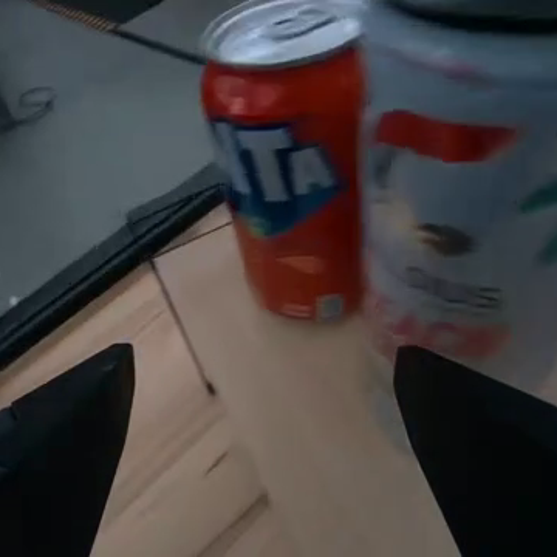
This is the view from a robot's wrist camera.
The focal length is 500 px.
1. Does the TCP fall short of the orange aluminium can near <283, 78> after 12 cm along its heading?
nope
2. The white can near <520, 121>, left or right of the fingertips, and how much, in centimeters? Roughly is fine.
I'd say 4 cm to the right.
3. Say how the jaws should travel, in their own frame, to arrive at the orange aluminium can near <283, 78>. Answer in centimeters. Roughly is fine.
It's 1 cm to the right, 6 cm up and 6 cm forward.
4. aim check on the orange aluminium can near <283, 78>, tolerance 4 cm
nope
